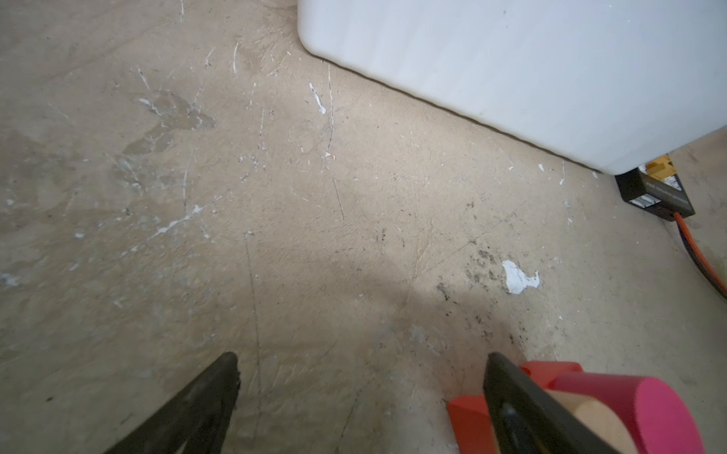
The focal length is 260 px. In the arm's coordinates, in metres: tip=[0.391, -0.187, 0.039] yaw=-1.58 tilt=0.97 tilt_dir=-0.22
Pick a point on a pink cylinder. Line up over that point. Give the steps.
Pink cylinder: pixel (649, 407)
Where the gripper would land: (342, 370)
Gap right in the image ≈ 0.092 m
Gap up in the image ≈ -0.011 m
Image right, in the arm's axes = (cos(yaw), sin(yaw)) = (cos(-1.58), sin(-1.58)) = (-0.009, -1.000)
Image up, in the arm's axes = (-sin(yaw), cos(yaw)) = (1.000, -0.009)
Move = gap right × image right + gap up × image up = 0.092 × (-0.009, -1.000) + (-0.011) × (1.000, -0.009) = (-0.012, -0.092) m
New position = tip + move = (0.391, -0.187) + (-0.012, -0.092) = (0.379, -0.279) m
Length of the move = √((-0.012)² + (-0.092)²) = 0.093 m
Lined up already (within 0.02 m)? 0.093 ≥ 0.02, so no
